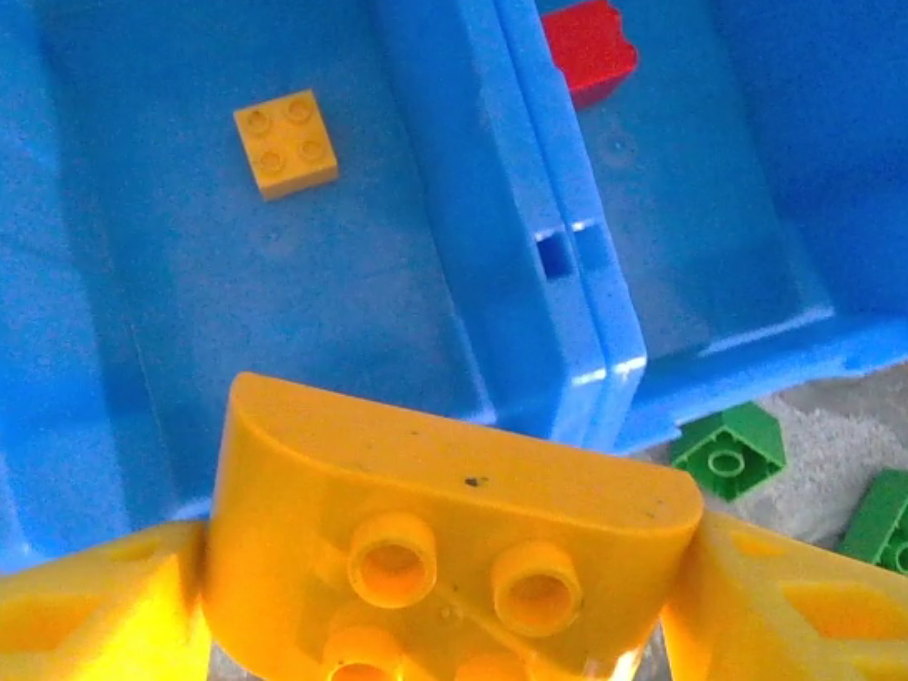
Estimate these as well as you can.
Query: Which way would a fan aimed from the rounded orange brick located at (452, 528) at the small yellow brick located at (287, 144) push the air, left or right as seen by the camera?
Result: left
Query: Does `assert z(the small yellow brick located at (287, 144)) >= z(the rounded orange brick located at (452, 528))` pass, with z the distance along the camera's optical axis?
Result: yes
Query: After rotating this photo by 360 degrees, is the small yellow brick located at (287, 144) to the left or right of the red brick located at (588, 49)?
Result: left
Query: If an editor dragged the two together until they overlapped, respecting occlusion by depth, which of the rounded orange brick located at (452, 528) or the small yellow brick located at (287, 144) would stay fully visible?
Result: the rounded orange brick
